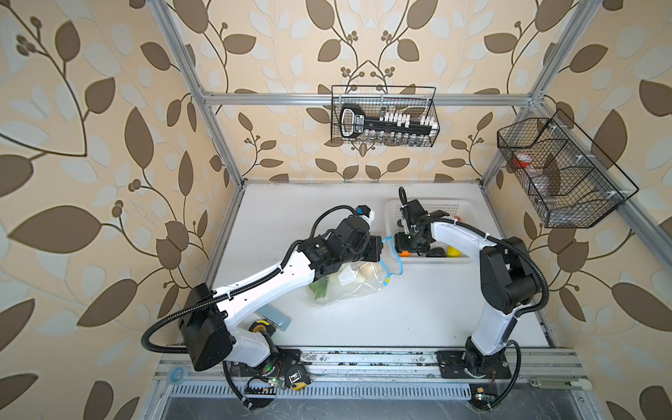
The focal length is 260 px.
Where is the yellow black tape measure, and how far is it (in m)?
(259, 325), 0.797 m
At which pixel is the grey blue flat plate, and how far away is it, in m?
(277, 318), 0.797 m
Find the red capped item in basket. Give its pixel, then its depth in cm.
(524, 160), 82.0 cm
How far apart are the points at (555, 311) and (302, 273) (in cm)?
87.8
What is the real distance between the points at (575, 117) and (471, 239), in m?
0.58
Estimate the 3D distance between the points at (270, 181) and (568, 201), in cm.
115.8
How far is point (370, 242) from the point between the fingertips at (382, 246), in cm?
10.5
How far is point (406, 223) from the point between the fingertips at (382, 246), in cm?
11.5
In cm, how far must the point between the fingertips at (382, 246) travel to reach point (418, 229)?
11.6
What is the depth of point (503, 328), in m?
0.57
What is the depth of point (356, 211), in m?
0.67
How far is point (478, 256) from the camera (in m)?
0.52
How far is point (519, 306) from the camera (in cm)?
53.5
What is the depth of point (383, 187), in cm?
123.9
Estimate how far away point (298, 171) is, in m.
1.22
